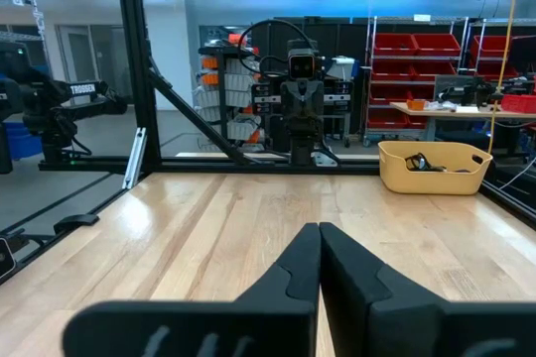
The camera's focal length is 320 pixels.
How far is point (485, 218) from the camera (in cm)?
53.1
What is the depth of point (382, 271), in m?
0.07
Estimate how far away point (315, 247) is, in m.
0.08
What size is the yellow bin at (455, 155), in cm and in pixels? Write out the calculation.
Physical size ≈ 19.5 cm
Edges: (381, 166), (487, 169)
Size in the image = √((487 − 381)² + (169 − 166)²) = 106 px
